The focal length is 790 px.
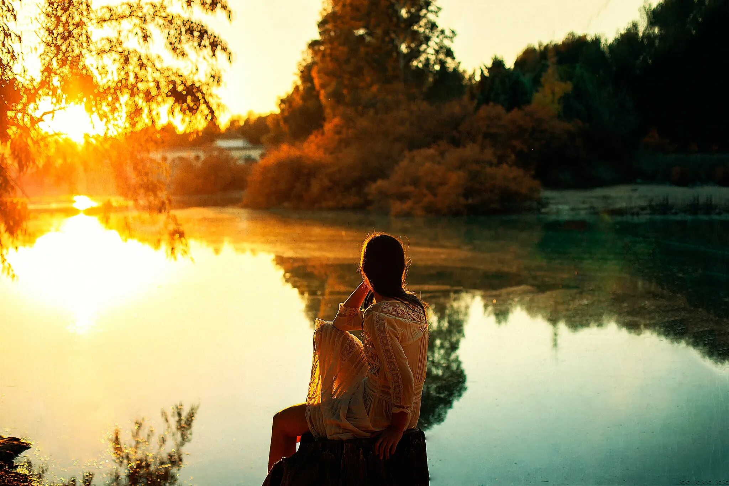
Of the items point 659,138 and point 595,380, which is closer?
point 595,380

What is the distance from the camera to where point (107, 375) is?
6.18m

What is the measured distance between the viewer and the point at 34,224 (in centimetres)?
2095

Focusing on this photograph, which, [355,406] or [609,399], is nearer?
[355,406]

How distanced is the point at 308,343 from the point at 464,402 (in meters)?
2.11

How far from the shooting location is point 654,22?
30.7 m

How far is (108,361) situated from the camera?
6621 millimetres

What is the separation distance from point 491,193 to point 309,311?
46.8 feet

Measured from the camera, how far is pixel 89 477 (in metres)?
4.08

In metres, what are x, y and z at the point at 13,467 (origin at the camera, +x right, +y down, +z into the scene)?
(-1.87, 1.20, 4.23)

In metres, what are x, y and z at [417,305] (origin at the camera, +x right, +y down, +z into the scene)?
(0.20, 0.23, 2.99)

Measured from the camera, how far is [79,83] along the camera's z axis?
5156 millimetres

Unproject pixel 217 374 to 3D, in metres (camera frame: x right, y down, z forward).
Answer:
(-1.15, 1.02, 6.20)

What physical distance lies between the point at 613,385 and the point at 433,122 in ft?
73.1

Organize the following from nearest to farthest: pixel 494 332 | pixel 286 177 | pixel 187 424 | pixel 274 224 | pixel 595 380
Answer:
pixel 187 424, pixel 595 380, pixel 494 332, pixel 274 224, pixel 286 177

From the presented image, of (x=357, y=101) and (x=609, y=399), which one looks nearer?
(x=609, y=399)

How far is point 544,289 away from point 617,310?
4.85ft

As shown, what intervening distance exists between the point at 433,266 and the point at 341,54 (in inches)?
882

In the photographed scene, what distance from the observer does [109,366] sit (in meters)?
6.44

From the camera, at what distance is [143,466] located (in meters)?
4.24

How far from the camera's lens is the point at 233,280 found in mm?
11078

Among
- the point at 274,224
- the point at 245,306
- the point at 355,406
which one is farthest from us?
the point at 274,224

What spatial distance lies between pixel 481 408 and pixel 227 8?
3199 mm
